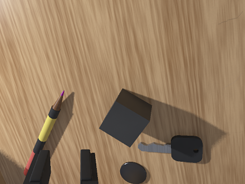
The distance between the lens and the coin at column 133, row 173 is 19.8cm.
Going straight from the coin at column 133, row 173 to the surface at column 3, row 172 covers 16.8cm.
In this photo, of the block at column 127, row 117 and the pen at column 45, row 130, the more distant one is the pen.
From the lens, the key at column 178, row 148 is about 17.8cm away.
